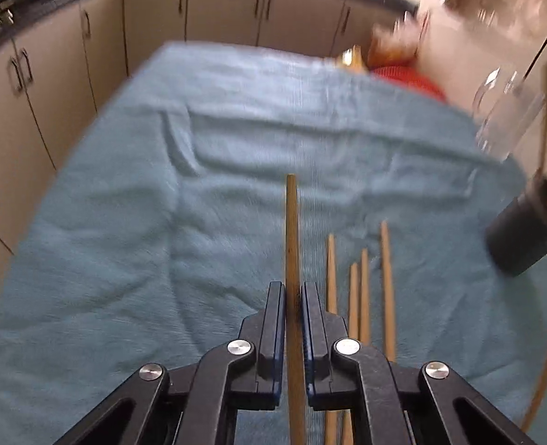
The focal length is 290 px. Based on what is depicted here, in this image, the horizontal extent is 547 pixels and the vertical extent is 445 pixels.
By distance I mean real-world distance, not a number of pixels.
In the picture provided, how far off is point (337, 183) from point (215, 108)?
16.9 centimetres

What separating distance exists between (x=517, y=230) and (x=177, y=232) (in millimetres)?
325

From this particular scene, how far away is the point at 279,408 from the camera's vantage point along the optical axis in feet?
0.502

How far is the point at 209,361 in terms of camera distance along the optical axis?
0.245 feet

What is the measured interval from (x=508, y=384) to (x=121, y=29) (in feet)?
5.789

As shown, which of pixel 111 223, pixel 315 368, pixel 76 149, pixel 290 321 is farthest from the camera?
pixel 76 149

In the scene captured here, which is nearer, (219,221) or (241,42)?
(219,221)

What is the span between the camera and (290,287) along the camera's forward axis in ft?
0.412

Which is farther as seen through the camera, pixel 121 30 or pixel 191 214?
pixel 121 30

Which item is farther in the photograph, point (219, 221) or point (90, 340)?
point (219, 221)

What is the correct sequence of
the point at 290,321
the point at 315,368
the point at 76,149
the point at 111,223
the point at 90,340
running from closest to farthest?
the point at 315,368 → the point at 290,321 → the point at 90,340 → the point at 111,223 → the point at 76,149

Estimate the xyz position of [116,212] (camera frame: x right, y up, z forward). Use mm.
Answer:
(-131, 8, 215)

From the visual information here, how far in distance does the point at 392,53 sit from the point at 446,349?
118.2 cm

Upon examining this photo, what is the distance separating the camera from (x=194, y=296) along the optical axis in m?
0.189

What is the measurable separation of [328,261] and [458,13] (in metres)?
1.080

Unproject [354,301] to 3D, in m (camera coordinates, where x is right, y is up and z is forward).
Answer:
(0.060, -0.059, 0.202)

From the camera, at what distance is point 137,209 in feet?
0.725

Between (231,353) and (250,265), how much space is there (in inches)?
5.22

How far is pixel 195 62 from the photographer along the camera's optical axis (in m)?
0.388

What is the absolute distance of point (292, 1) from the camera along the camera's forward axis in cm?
102.0

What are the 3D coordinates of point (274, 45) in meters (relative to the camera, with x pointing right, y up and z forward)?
(-0.007, 0.860, 1.211)

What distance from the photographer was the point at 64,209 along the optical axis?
0.205 meters

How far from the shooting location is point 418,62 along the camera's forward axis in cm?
98.5
